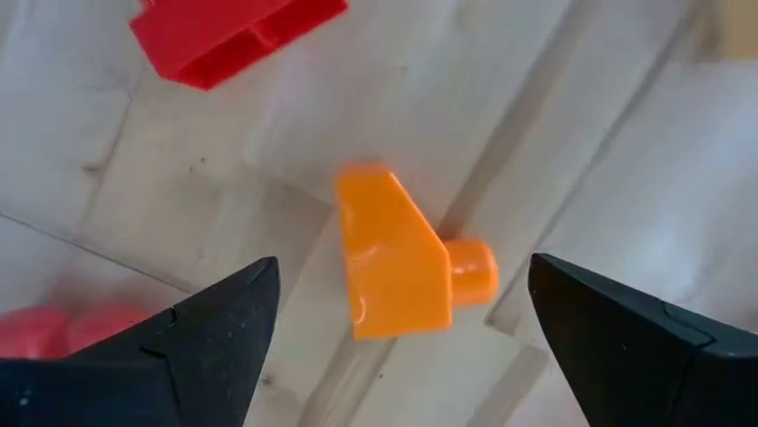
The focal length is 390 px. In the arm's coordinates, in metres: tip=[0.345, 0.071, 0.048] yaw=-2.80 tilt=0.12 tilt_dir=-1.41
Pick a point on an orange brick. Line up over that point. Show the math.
Orange brick: at (397, 263)
Going straight down, the gripper lands at: (406, 243)
Gap right in the picture ≈ -0.003 m
Gap up in the picture ≈ -0.008 m
Picture right, in the arm's axes = (cos(yaw), sin(yaw)) = (cos(-2.80), sin(-2.80)) = (-0.942, -0.335)
Picture up, in the arm's axes = (-sin(yaw), cos(yaw)) = (0.335, -0.942)
Move = gap right × picture right + gap up × picture up = -0.003 × (-0.942, -0.335) + (-0.008) × (0.335, -0.942) = (0.000, 0.009) m
Target = tip + move = (0.345, 0.071) + (0.000, 0.009) = (0.345, 0.080) m
Distance to move = √(0.000² + 0.009²) = 0.009 m
Already lined up (within 0.02 m)? 0.009 < 0.02, so yes
